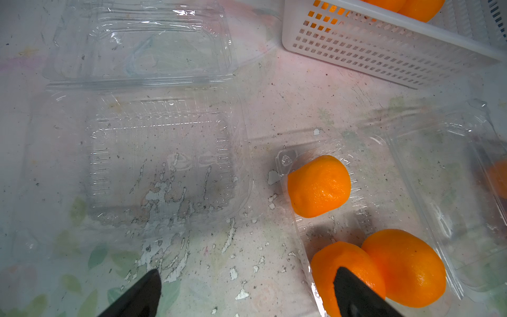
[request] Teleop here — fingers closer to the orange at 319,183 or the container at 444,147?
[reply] the orange
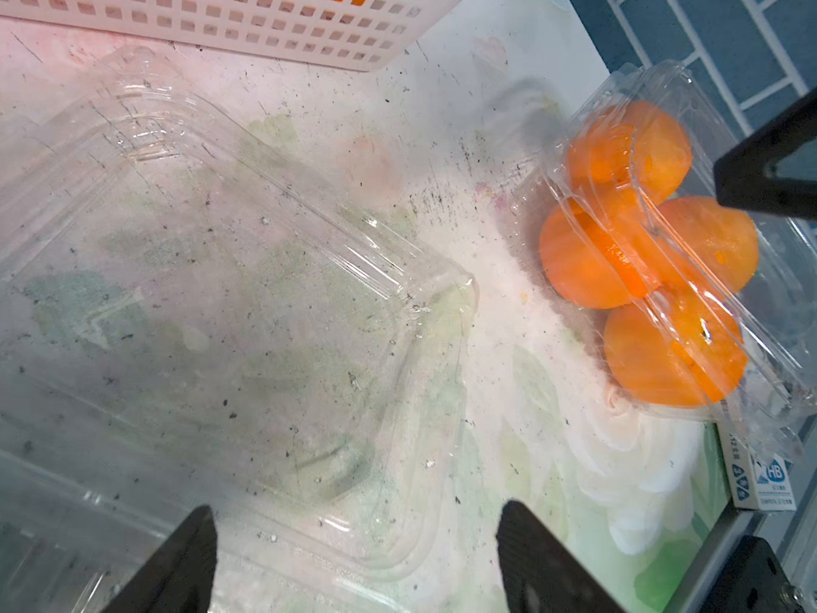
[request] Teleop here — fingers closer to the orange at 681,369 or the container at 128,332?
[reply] the container
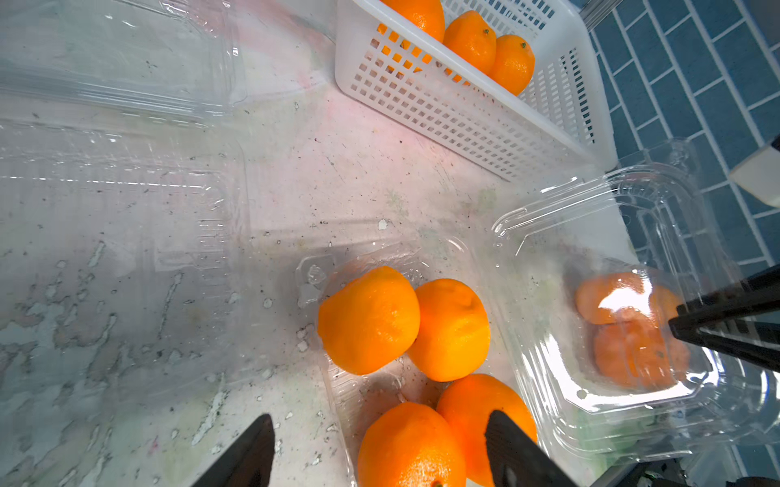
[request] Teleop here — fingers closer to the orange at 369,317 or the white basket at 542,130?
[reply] the orange
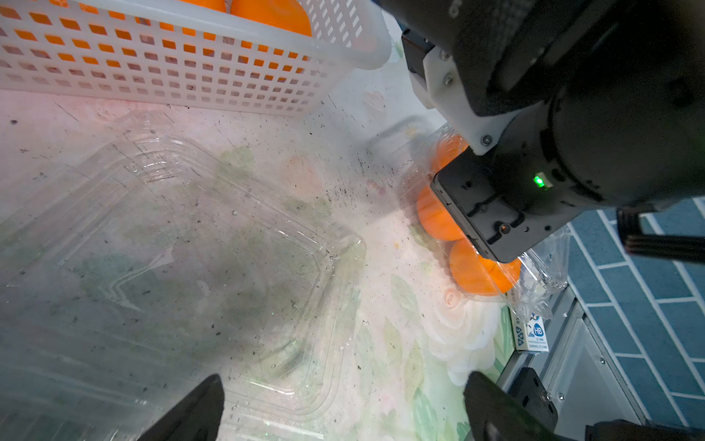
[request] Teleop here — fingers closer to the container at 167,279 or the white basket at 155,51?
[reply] the container
